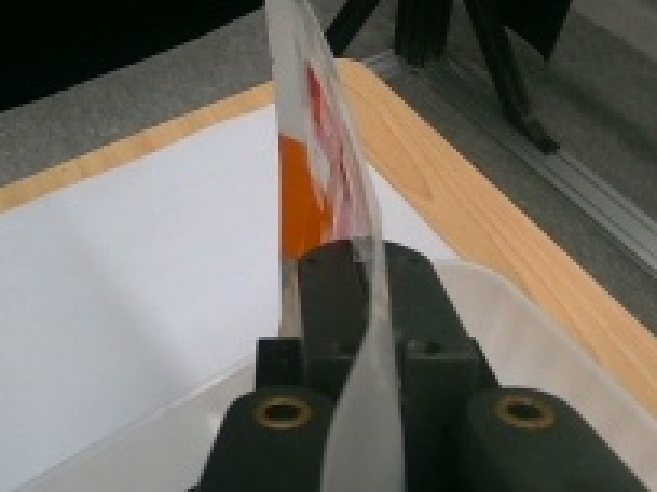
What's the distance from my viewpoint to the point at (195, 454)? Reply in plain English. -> The point at (195, 454) has a depth from the camera of 0.241 metres.
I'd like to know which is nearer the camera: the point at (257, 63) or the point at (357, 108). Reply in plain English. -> In this photo, of the point at (257, 63) and the point at (357, 108), the one closer to the camera is the point at (357, 108).
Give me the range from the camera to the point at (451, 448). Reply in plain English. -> The distance from the camera to the point at (451, 448) is 0.075 metres.
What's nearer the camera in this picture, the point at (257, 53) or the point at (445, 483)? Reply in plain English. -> In the depth comparison of the point at (257, 53) and the point at (445, 483), the closer one is the point at (445, 483).
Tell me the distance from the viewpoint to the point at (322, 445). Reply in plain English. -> The camera is separated from the point at (322, 445) by 0.068 metres.
